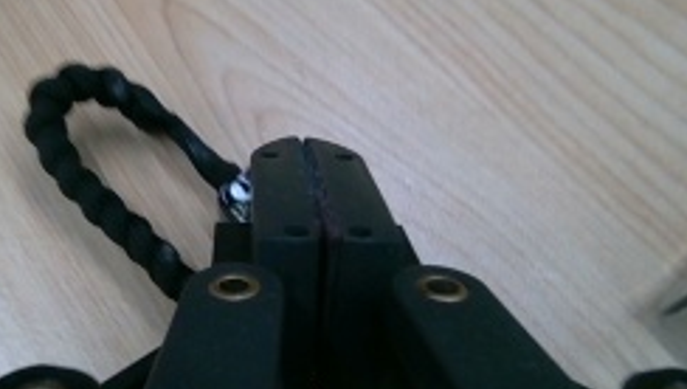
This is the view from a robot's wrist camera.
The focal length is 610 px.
What's the depth to the point at (589, 111)?
Answer: 15.9 centimeters.
what depth is the point at (671, 116) at
Answer: 16.1 centimeters.
Of the point at (595, 241) and the point at (63, 342), which one is farther from the camera?
Answer: The point at (595, 241).
Distance from camera to the point at (142, 353): does it exceed 20 centimeters? Reply YES or NO.
Answer: NO.
what is distance of the point at (209, 21) to the camera
Answer: 15.9 centimeters.
How far does the point at (516, 105) lie from the point of view of this shot?
Answer: 15.7 centimeters.
